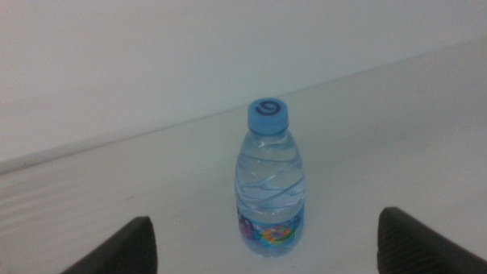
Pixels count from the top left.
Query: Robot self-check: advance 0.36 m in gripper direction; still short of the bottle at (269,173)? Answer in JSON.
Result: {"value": false}
